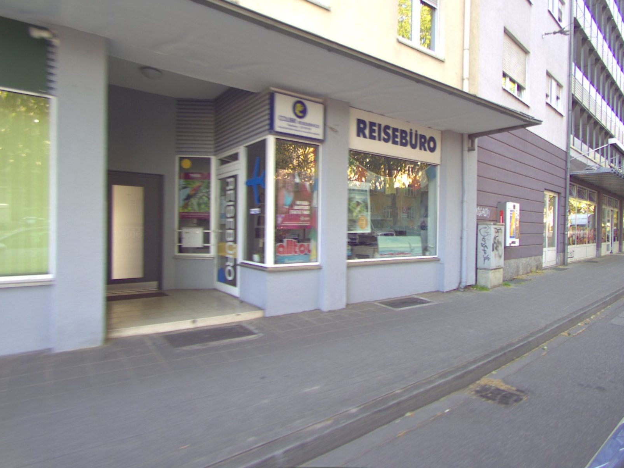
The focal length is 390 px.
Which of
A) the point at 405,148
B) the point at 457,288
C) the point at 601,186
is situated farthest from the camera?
the point at 601,186

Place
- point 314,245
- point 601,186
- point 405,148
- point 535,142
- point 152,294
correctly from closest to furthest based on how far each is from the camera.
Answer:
point 314,245 → point 152,294 → point 405,148 → point 535,142 → point 601,186

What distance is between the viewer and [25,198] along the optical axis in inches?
174

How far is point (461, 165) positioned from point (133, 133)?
20.5 feet

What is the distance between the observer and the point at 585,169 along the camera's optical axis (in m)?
13.1

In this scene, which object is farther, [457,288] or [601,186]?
[601,186]

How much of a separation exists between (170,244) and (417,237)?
4.70 m

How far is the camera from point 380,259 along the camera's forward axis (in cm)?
672

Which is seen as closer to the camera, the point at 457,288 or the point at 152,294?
the point at 152,294

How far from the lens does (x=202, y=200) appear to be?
7.35m

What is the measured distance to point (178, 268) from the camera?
24.0ft

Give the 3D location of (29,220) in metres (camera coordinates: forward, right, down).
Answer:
(4.45, -3.17, -0.14)

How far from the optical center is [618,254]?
18.0 meters

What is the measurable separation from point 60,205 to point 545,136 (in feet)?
40.9

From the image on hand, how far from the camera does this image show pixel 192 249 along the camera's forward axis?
27.8 ft

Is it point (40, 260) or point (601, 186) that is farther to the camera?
point (601, 186)

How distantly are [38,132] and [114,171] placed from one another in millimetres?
2325

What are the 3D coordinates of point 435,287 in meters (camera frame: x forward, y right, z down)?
(7.67, 2.46, 1.03)

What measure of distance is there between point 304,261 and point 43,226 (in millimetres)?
3275

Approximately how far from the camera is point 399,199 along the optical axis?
935 cm

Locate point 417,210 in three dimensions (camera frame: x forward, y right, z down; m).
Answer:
(8.85, 2.43, -0.53)

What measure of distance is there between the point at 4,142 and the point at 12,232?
941 mm

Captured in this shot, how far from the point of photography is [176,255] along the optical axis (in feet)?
23.8
